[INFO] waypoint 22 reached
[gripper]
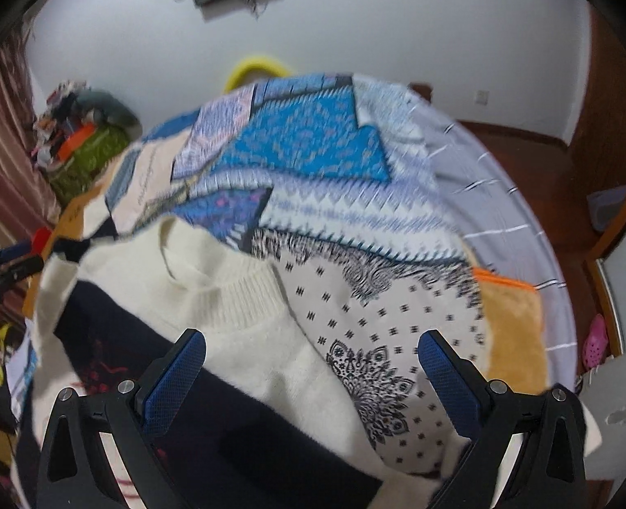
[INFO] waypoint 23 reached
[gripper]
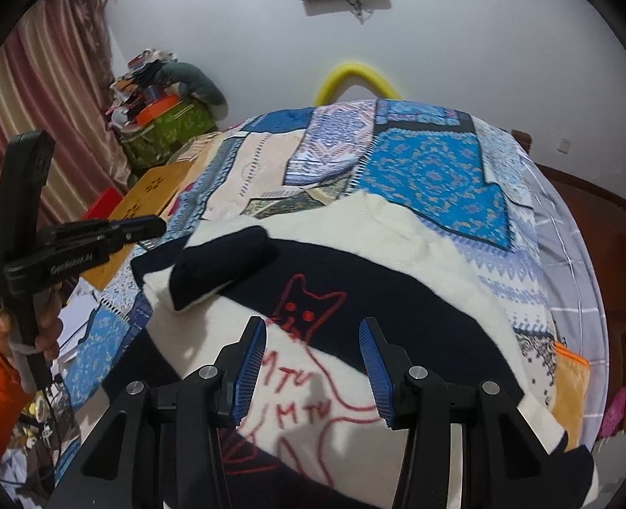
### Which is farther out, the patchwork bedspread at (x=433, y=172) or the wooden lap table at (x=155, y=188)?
The wooden lap table, by depth.

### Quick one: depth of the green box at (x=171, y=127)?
About 1.221 m.

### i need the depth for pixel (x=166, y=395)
It's about 0.066 m away.

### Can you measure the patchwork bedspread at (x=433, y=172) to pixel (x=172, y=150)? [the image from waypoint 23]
Estimated: 1.172 m.

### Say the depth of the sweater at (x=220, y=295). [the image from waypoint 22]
The sweater at (x=220, y=295) sits about 0.185 m away.

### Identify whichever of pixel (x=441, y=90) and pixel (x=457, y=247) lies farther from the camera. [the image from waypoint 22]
Pixel (x=441, y=90) is deeper.

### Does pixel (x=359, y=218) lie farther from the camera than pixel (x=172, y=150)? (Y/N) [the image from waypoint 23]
N

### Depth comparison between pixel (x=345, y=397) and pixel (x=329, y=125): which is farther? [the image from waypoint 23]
Farther: pixel (x=329, y=125)

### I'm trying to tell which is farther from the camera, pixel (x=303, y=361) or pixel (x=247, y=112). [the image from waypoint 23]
Probably pixel (x=247, y=112).

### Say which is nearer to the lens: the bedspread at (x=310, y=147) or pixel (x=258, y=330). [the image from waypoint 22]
Pixel (x=258, y=330) is the nearer one.

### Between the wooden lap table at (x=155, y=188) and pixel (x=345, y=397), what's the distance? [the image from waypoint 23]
That's roughly 0.861 m.

